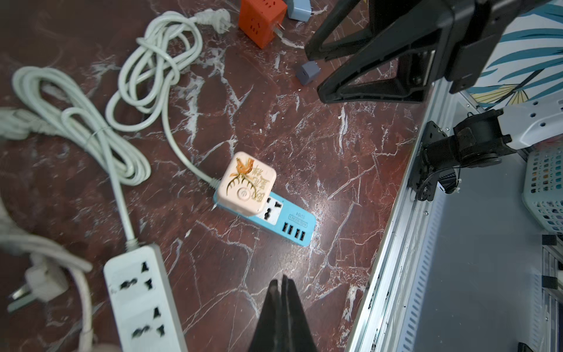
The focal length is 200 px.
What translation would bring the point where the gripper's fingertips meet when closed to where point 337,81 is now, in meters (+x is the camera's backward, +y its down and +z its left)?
(-0.051, -0.116, -0.042)

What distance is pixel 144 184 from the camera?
0.889 ft

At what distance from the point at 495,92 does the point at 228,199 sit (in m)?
0.838

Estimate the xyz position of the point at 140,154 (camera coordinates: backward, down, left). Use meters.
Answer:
(-0.263, -0.026, 0.187)

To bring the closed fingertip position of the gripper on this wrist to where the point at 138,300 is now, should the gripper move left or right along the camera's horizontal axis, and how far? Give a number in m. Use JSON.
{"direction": "left", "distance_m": 0.159}

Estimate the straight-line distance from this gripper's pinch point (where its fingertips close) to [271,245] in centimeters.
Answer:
22.6

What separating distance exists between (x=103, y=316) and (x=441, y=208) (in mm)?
637

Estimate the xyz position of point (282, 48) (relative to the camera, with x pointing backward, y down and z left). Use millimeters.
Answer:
(-405, -244, -4)

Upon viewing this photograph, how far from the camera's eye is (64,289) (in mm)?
206

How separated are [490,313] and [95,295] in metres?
0.742

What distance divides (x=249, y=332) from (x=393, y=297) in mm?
273

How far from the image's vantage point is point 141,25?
1.032 feet

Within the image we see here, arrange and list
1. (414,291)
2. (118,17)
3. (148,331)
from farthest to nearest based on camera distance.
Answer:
(414,291) > (118,17) > (148,331)

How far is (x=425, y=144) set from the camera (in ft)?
1.599

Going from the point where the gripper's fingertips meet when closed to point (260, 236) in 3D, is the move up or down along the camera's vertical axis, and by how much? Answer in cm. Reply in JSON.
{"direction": "down", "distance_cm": 4.0}

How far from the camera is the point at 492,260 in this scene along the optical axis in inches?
19.15

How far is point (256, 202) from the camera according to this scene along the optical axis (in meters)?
0.228

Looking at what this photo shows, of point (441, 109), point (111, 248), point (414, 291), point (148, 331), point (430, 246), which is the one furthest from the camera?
point (441, 109)

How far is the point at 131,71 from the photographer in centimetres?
28.3

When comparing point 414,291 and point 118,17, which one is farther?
point 414,291

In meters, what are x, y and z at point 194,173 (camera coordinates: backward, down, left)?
(-0.288, -0.003, 0.126)

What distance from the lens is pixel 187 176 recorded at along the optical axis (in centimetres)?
29.3

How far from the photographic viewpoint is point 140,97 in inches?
11.50

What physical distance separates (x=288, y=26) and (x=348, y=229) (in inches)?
16.30

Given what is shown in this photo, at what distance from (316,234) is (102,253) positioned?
11.87 inches

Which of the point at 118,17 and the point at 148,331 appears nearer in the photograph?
the point at 148,331
